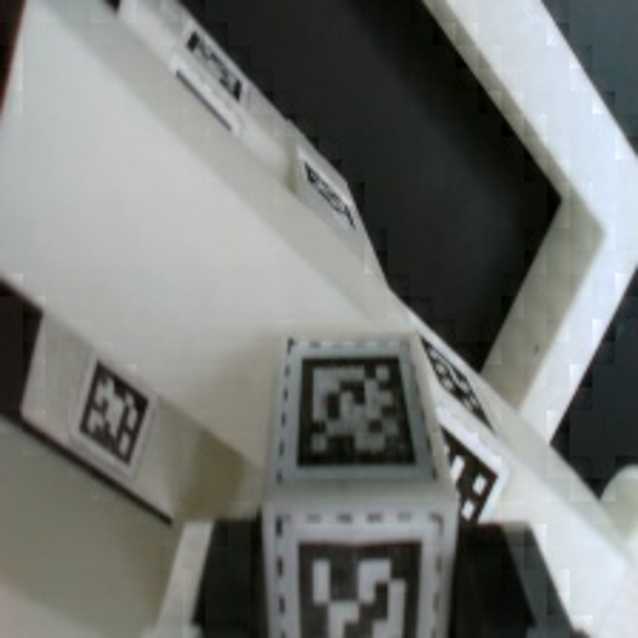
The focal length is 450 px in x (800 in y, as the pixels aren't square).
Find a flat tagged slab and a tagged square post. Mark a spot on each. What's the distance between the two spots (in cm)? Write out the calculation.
Flat tagged slab: pixel (115, 314), depth: about 9.2 cm
Tagged square post: pixel (357, 485), depth: about 6.9 cm
Offset across the image: about 5.0 cm
Depth offset = 9.2 - 6.9 = 2.3 cm
Total distance = sqrt(offset across the image^2 + depth offset^2) = sqrt(5.0^2 + 2.3^2) = 5.5 cm
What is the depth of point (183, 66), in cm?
14.4
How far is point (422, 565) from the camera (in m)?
0.070
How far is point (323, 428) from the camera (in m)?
0.075
